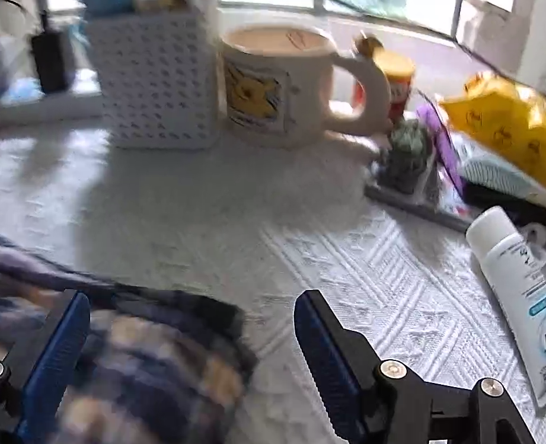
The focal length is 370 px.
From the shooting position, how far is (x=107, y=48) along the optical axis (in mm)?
219

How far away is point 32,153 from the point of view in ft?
0.876

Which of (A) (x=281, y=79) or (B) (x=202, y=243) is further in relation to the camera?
(A) (x=281, y=79)

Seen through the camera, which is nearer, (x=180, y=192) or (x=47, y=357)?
(x=47, y=357)

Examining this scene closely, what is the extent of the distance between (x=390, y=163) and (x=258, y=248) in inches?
4.23

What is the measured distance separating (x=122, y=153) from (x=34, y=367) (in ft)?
0.777

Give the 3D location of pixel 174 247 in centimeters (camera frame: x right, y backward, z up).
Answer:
(-5.8, -21.1, -1.5)

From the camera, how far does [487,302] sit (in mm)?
194

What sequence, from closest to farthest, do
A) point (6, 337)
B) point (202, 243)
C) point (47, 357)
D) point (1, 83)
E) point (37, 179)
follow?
point (47, 357) < point (6, 337) < point (202, 243) < point (37, 179) < point (1, 83)

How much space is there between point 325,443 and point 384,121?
0.765 feet

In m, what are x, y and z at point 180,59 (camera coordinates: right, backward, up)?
(-0.061, -0.231, 0.114)

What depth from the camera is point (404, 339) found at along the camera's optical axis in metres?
0.178

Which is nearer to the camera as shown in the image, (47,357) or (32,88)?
(47,357)

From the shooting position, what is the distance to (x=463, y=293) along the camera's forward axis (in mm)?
198

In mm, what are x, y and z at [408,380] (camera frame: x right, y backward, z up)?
(35, -80, -38)

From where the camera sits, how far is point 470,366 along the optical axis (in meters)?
0.165

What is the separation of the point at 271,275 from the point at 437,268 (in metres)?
0.105

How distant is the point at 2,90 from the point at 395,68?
15.90 inches

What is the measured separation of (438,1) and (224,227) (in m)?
1.982

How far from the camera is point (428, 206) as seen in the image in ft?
0.784

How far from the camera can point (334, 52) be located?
0.256 meters

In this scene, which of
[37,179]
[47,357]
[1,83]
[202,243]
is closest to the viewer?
[47,357]

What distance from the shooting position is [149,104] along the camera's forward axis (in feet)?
0.832
